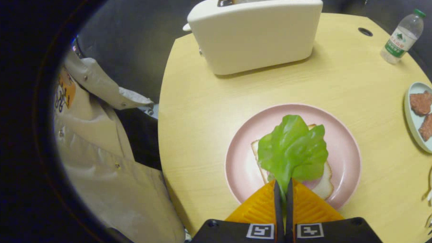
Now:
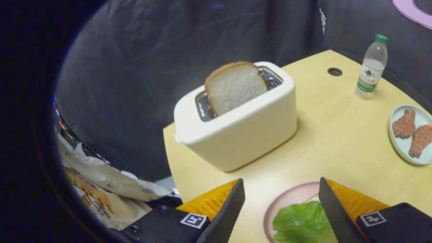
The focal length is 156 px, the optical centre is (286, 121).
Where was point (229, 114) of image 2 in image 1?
[246, 4]
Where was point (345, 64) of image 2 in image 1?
[377, 31]
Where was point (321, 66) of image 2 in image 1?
[353, 23]
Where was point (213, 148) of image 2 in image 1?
[215, 32]
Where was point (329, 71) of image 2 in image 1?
[359, 29]
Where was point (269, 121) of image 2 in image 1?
[283, 27]
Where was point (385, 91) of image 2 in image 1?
[410, 66]
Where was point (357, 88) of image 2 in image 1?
[383, 50]
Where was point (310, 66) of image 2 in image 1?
[342, 20]
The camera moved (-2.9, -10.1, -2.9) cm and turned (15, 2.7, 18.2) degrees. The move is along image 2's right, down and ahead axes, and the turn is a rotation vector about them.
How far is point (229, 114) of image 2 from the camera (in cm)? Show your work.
Match in image 1: (246, 4)
Lens distortion: too large to triangulate
Depth ≈ 21.1 cm
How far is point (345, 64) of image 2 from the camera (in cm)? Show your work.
Match in image 1: (377, 31)
Lens distortion: too large to triangulate
Depth ≈ 57.6 cm
